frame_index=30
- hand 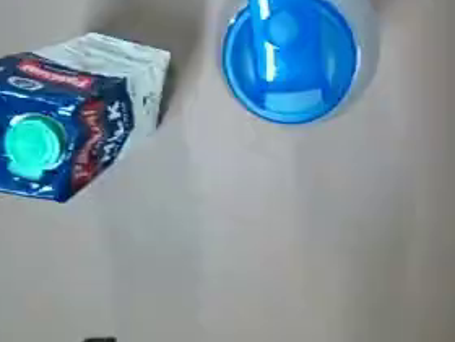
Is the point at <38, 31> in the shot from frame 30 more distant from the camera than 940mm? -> no
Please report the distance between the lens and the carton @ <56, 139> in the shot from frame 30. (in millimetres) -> That's 380mm.
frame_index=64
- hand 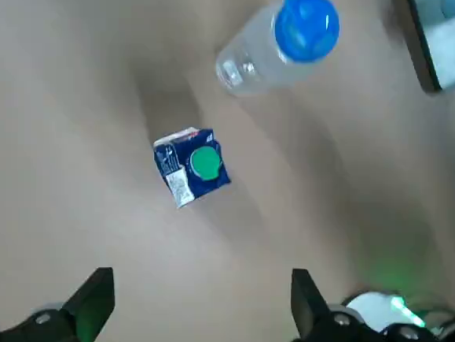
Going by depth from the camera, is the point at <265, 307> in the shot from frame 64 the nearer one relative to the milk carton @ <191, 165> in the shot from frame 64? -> no
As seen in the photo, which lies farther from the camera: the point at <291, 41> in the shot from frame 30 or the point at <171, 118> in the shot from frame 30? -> It's the point at <171, 118> in the shot from frame 30.
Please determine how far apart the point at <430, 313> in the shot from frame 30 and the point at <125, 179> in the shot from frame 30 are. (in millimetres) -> Best guess: 310mm.
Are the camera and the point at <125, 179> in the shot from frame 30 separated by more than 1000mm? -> no
